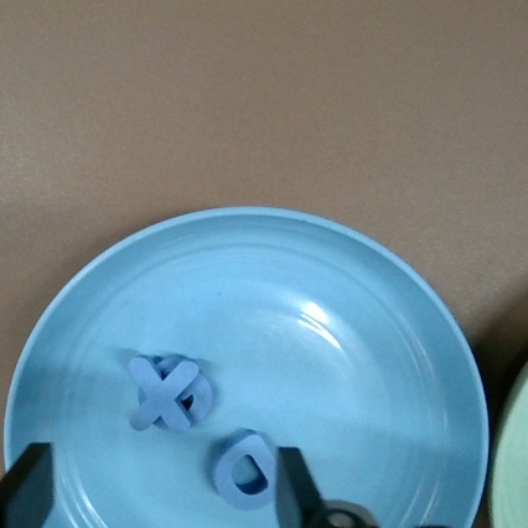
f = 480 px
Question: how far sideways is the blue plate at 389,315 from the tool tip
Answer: My estimate is 92 mm to the right.

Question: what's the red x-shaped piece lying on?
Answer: the x is blue, not red, and it's lying on another blue piece

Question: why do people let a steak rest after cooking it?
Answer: resting helps the meat hold on to its juices when you cut it.

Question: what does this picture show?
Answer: a blue plate with a few small blue letter-like pieces on it, sitting on a brownish surface.

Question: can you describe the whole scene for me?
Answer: a round blue plate sits on a plain brownish surface, holding a few small blue pieces, including one shaped like an x. dark gripper fingers poke in at the bottom of the view. the edge of a pale green round item shows on the right.

